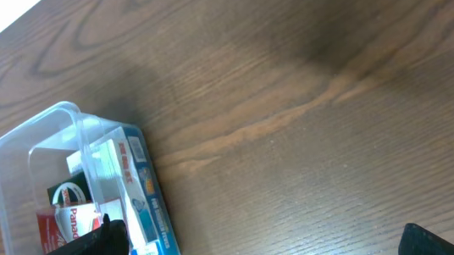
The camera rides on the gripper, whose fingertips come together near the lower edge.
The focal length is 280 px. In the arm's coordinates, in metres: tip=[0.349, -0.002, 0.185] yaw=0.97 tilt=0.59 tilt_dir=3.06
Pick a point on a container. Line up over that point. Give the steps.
Container: at (61, 131)
Spot straight below the gripper: (324, 191)
Offset right in the image ≈ -0.274 m
Offset up in the image ≈ 0.062 m
Image right, in the arm's axes = (cos(yaw), sin(yaw)) = (cos(0.97), sin(0.97)) = (0.565, 0.825)
Image up, in the arm's axes = (-sin(yaw), cos(yaw)) = (-0.825, 0.565)
Move = offset right × image right + offset up × image up = -0.274 × (0.565, 0.825) + 0.062 × (-0.825, 0.565) = (-0.206, -0.191) m
New position = tip + move = (0.349, -0.002) + (-0.206, -0.191) = (0.143, -0.193) m
Length of the move = √((-0.206)² + (-0.191)²) = 0.281 m
Already lined up (within 0.02 m)? 0.281 ≥ 0.02, so no
